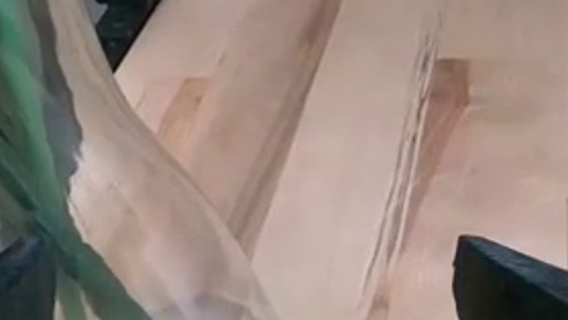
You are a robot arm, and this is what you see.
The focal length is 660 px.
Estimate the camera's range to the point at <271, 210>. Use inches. I'd estimate 8.6 in.
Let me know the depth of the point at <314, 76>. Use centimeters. Looks like 26.1 cm.
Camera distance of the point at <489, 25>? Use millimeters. I'd say 261 mm.
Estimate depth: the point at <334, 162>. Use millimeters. I'd estimate 229 mm.
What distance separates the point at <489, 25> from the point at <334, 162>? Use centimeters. Just about 8.7 cm.
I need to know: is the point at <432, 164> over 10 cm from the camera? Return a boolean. true
